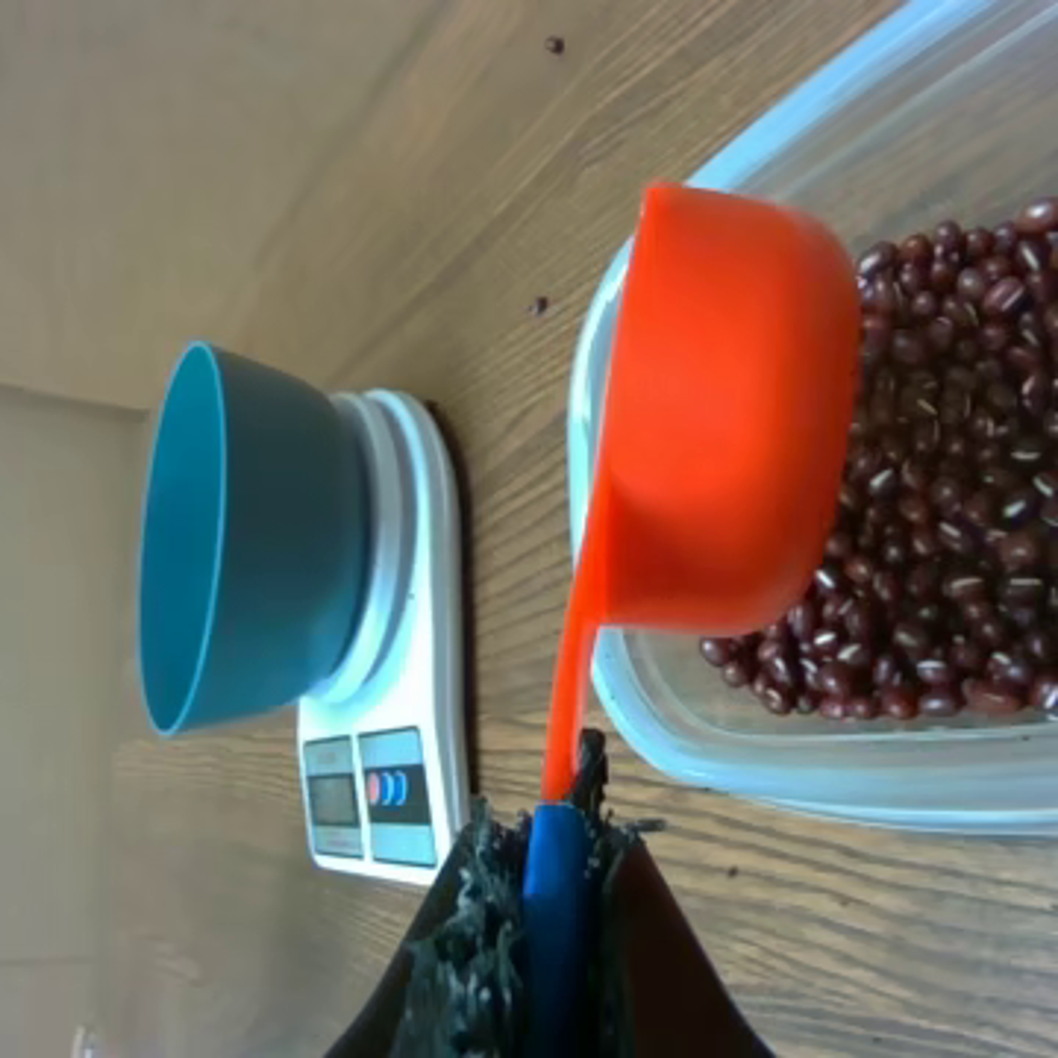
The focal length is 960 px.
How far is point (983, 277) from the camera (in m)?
0.180
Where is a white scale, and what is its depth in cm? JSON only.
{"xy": [383, 715], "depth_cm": 40.6}
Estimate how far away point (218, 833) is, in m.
0.681
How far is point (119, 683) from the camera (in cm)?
107.8
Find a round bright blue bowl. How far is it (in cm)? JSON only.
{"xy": [257, 509], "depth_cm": 34.7}
